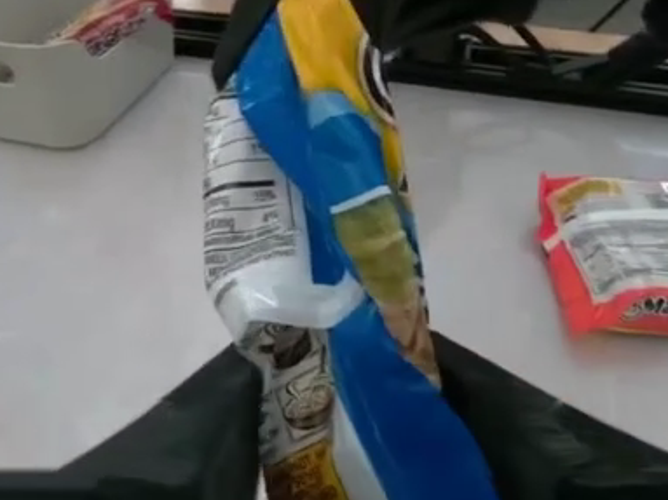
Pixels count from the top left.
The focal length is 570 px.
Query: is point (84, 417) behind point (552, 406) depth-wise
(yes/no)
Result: yes
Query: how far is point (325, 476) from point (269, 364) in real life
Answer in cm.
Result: 1.8
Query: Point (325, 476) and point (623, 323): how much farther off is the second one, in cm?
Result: 20.2
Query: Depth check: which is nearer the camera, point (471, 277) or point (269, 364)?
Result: point (269, 364)
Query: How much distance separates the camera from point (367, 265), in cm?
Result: 8.6
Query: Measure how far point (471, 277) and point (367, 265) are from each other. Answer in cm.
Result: 24.9
